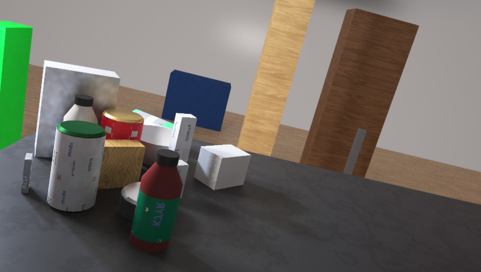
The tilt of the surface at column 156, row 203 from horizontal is 90 degrees.
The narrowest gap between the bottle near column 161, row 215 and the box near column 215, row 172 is 0.204 meters.
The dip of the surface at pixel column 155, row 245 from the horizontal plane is 90 degrees.
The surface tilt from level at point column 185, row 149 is 90 degrees.
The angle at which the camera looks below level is 15 degrees.
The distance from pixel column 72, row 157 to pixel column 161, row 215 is 0.148 meters.
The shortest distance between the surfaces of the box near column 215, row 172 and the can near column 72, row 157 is 0.231 meters.
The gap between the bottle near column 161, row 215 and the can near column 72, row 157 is 0.081 meters.
